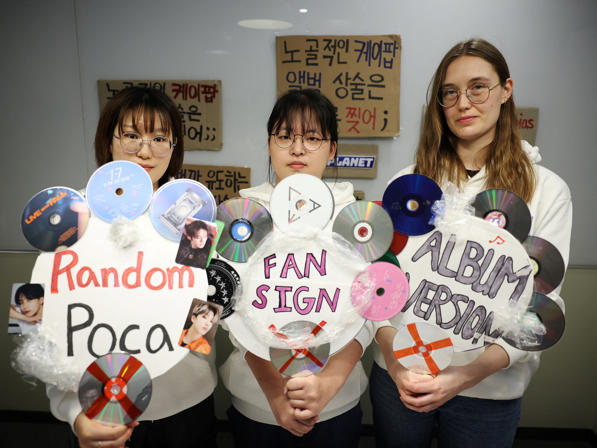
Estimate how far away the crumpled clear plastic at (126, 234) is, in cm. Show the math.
Opposite edges: (113, 221), (135, 242)
Physical span ~ 5.3 cm
Span in the image = sqrt((135 - 113)**2 + (242 - 221)**2) = 30 px
Focal length ~ 370 px
Depth = focal length * physical span / span in the image = 370 * 5.3 / 30 = 65.4 cm
